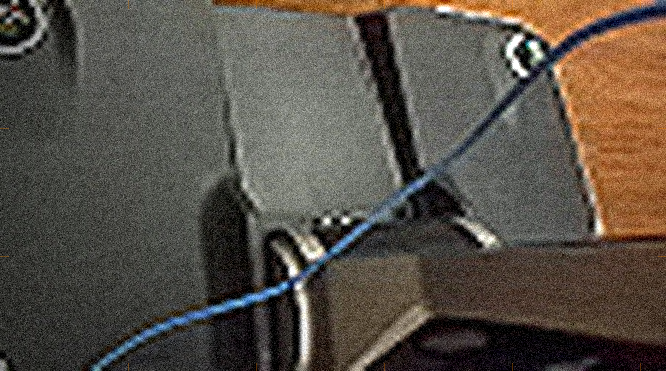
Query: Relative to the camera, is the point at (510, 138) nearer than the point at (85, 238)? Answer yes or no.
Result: no
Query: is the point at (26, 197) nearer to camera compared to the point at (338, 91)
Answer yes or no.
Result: yes
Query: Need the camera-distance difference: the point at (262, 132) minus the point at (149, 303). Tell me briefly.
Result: Around 11.9 centimetres, I think.
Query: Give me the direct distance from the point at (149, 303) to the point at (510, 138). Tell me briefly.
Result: Around 42.6 centimetres.
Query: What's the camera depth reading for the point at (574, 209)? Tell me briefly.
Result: Looks like 65.1 centimetres.
